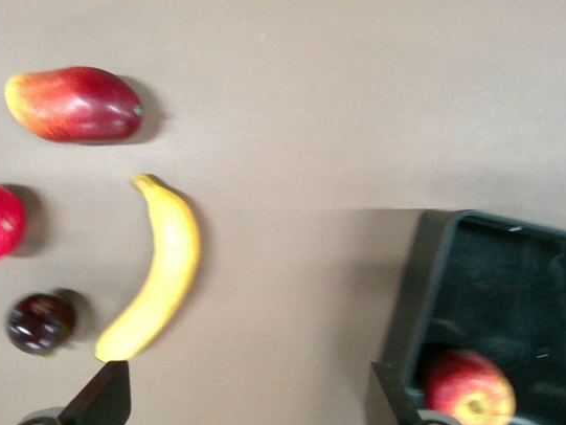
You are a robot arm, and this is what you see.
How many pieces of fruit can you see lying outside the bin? Four
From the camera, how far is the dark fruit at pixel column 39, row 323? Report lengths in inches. 14.4 in
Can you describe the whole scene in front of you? I'm looking down at a plain beige-grey surface with several fruits on the left: a red and yellow mango-like fruit, a partly visible red one, a dark round one and a yellow banana. On the right is a black bin, partly out of view, with a red and yellow apple in it. The dark tips of my gripper show at the bottom edge.
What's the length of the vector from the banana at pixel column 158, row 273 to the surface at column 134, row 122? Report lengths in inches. 5.3 in
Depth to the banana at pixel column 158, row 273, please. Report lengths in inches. 14.4 in
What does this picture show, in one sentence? It shows a view from above of assorted fruit on a beige-grey surface beside a black bin holding an apple, with my gripper's dark fingers at the bottom.
